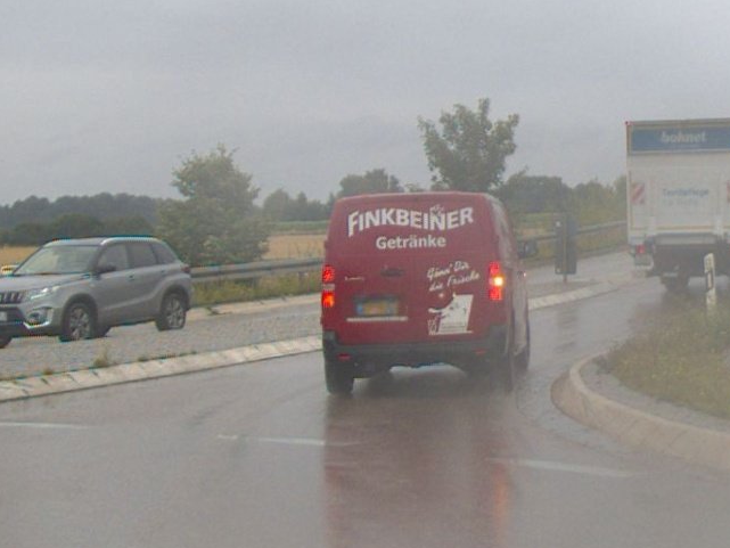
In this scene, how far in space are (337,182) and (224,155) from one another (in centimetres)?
3320

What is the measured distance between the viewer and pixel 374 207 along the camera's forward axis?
57.4ft

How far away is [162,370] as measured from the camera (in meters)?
22.2

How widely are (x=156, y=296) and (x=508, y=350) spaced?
14.7 m

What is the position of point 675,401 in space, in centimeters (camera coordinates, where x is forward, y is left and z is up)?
(1437, -243, -96)

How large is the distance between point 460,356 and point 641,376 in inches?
75.5

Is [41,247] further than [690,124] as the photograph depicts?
No

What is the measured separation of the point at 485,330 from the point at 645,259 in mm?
20948

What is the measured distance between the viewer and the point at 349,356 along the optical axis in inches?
688

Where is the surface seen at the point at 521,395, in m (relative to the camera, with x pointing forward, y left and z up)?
(17.52, -1.47, -1.10)

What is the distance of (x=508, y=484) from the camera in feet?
57.7

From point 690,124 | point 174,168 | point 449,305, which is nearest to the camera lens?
point 449,305

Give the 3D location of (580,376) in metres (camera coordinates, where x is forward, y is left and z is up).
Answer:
(17.92, -2.09, -0.96)

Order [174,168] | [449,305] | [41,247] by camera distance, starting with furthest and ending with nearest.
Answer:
[174,168] > [41,247] > [449,305]

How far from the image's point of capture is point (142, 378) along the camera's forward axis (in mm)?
21783

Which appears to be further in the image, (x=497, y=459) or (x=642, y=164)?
(x=642, y=164)

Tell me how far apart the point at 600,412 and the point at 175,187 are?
36891mm

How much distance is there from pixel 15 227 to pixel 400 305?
19.8ft

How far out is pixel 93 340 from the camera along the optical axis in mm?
26793

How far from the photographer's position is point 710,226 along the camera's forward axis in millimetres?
37163

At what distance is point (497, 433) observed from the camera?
57.1 feet

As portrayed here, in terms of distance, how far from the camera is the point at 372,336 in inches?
693

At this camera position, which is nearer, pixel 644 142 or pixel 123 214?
pixel 123 214
